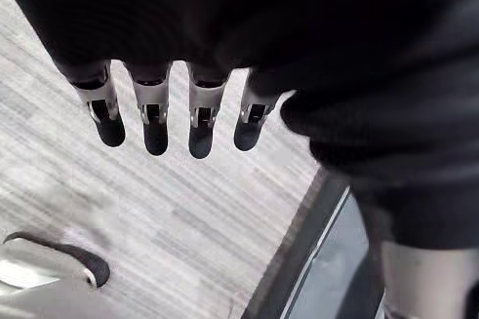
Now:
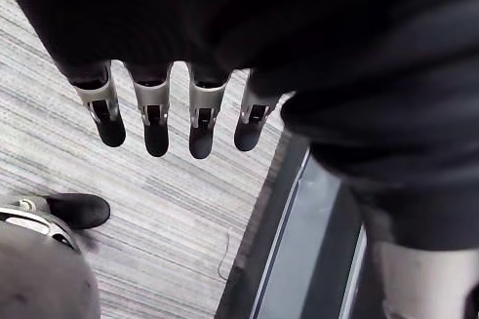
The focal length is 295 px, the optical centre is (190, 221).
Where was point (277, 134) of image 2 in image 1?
[295, 203]
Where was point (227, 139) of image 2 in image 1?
[244, 202]
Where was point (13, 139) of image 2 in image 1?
[34, 179]
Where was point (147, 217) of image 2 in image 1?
[152, 271]
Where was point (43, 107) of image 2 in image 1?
[70, 153]
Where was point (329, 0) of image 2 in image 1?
on the gripper
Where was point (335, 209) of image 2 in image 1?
[348, 295]
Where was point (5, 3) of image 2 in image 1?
hidden
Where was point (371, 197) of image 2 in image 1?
on the gripper
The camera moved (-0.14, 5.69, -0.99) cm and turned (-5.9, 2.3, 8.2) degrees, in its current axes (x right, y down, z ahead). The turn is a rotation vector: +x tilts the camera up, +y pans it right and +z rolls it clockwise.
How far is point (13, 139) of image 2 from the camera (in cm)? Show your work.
In image 1: (34, 179)
Lens distortion: small
With the camera's turn undone = (34, 179) rotated by (5.9, -2.3, -8.2) degrees = (9, 171)
Shift in y = 171 - 139 = 32 px
Pixels from centre = 171 - 221 = -50 px
Depth = (focal length * move down - pixels from centre * move ahead) / shift = (295 * 5.69 - (-50) * (-0.99)) / 32 = (1678.55 - 49.5) / 32 = 1629.05 / 32 = 50.9 cm
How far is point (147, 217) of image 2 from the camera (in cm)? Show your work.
In image 1: (152, 271)
Lens distortion: small
With the camera's turn undone = (152, 271) rotated by (5.9, -2.3, -8.2) degrees = (146, 246)
Shift in y = 246 - 217 = 29 px
Pixels from centre = 246 - 221 = 25 px
Depth = (focal length * move down - pixels from centre * move ahead) / shift = (295 * 5.69 - 25 * (-0.99)) / 29 = (1678.55 - (-24.75)) / 29 = 1703.3 / 29 = 58.7 cm
